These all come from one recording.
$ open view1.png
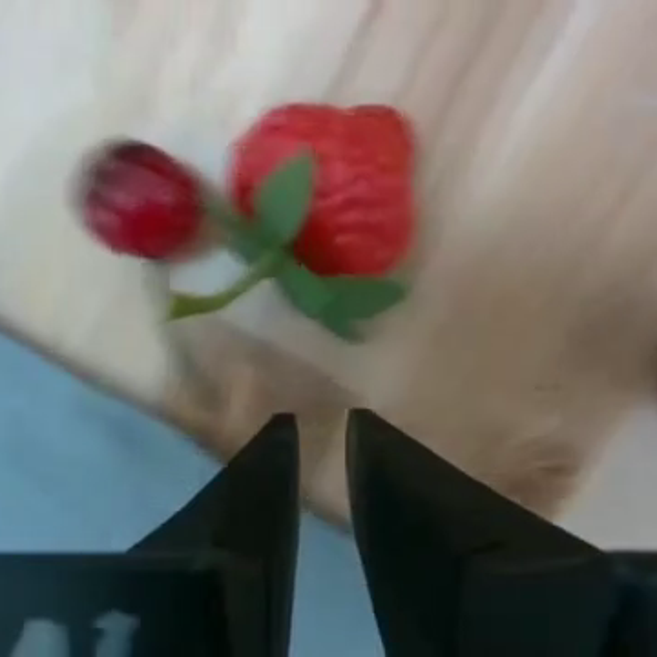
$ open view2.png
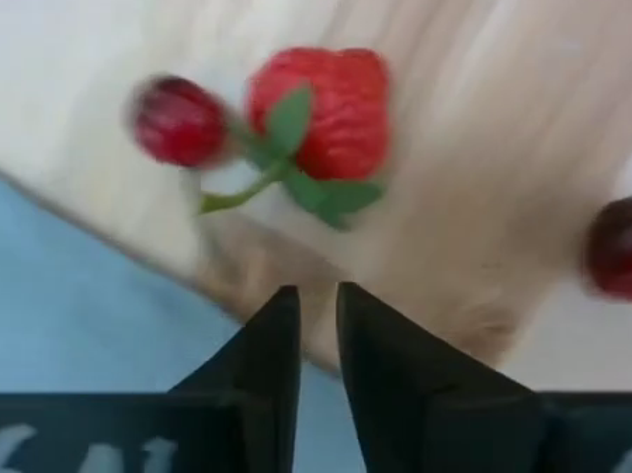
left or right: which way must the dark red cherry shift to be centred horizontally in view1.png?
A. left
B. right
B. right
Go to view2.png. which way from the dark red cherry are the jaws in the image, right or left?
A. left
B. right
B. right
